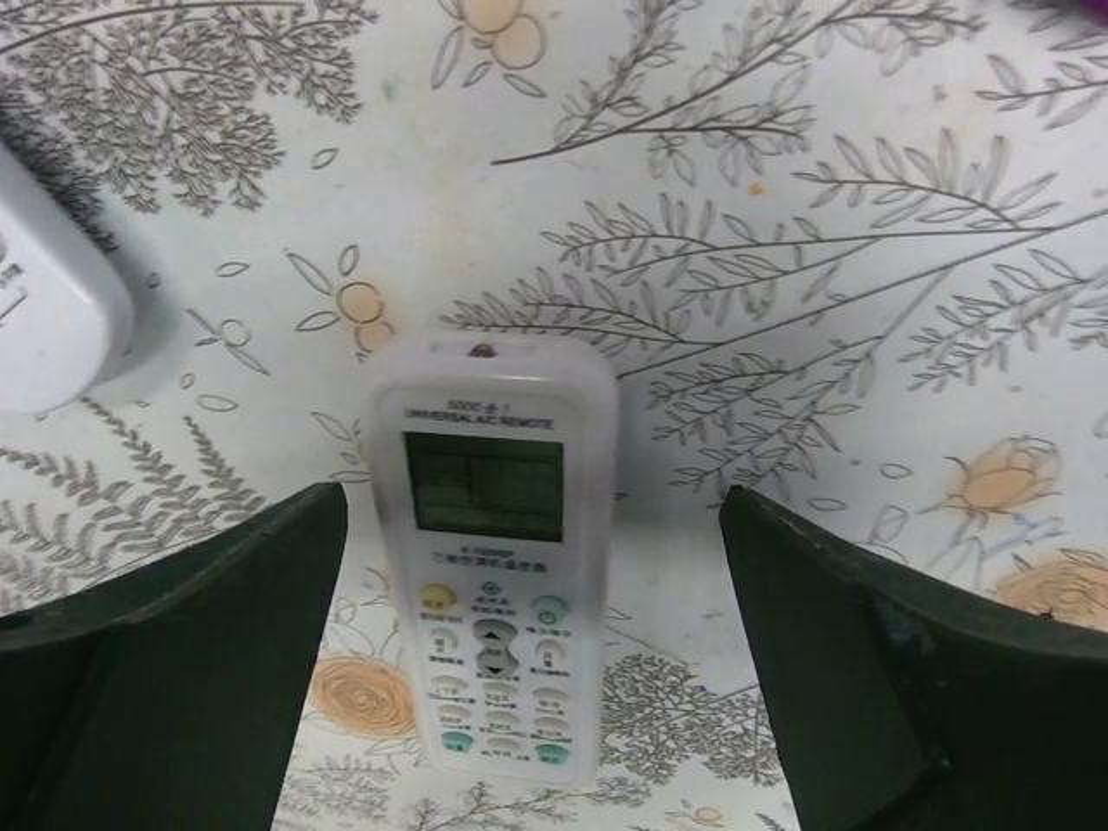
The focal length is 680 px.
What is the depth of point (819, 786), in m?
0.100
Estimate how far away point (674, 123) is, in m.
0.112
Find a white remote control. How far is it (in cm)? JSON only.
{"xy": [490, 428], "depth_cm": 12.5}
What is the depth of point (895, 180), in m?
0.112
